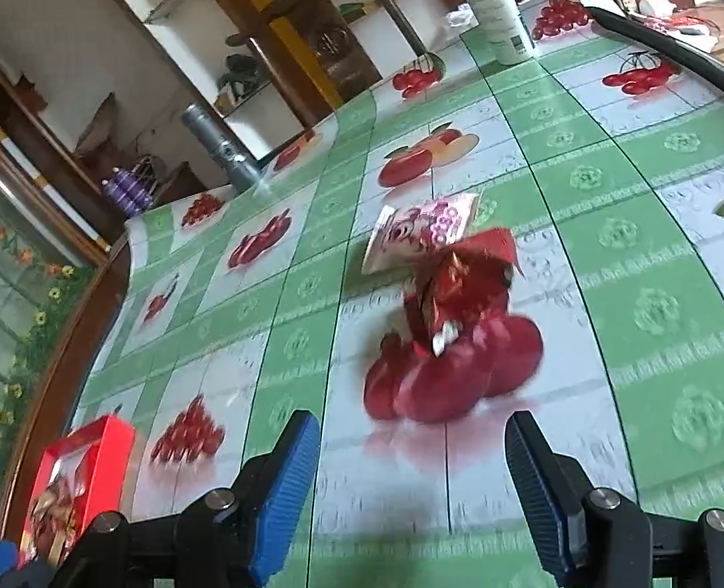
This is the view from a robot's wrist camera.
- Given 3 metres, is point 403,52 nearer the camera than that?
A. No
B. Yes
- B.
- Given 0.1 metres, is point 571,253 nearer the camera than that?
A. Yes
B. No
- B.
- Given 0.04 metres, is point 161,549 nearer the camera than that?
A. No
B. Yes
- A.
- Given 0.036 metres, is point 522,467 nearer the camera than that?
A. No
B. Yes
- A.
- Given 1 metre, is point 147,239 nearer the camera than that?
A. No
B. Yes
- B.
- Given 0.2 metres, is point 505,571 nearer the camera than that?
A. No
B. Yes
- B.
